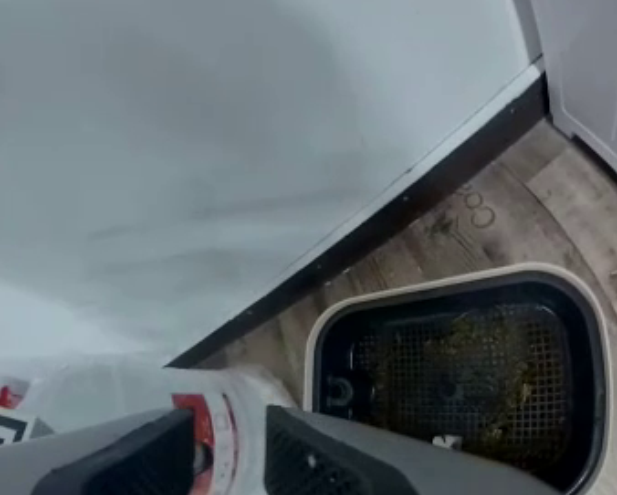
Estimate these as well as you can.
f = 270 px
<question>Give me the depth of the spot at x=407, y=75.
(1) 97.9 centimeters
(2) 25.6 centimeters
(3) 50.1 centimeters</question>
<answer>2</answer>
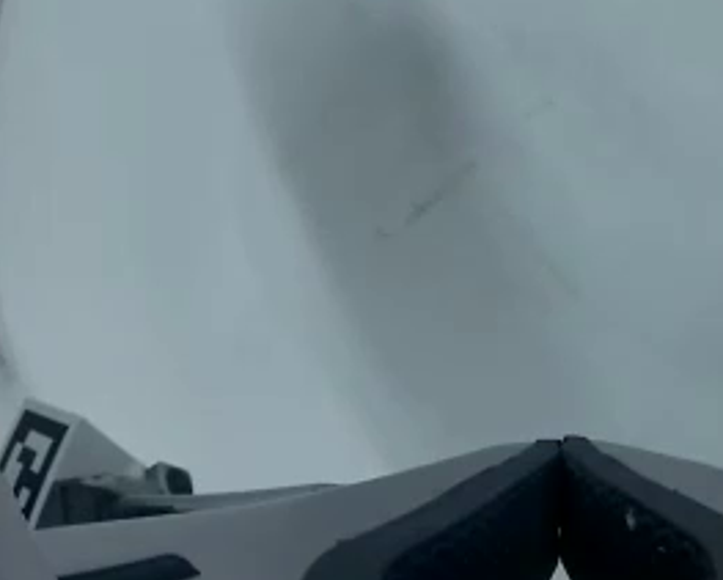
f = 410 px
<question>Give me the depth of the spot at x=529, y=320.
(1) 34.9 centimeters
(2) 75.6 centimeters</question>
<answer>1</answer>
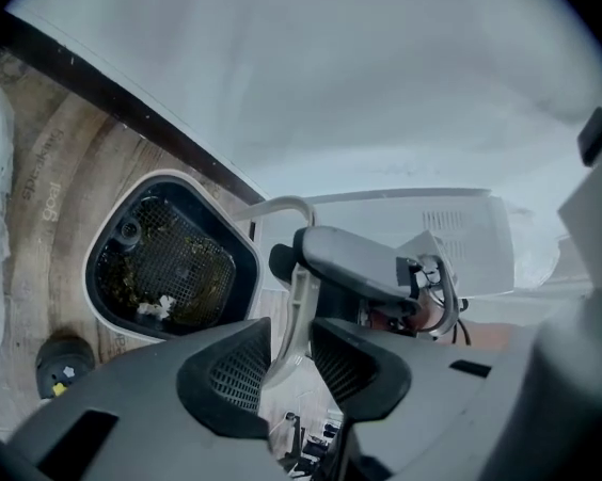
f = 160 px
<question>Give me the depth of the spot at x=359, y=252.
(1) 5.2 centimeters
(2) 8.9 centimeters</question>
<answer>2</answer>
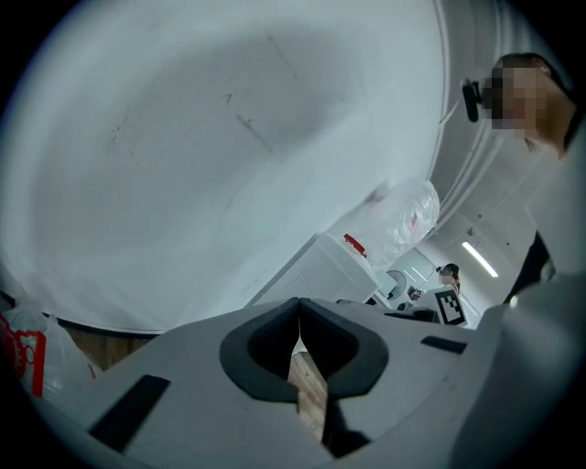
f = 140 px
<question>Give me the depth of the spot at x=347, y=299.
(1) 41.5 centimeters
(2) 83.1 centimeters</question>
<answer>1</answer>
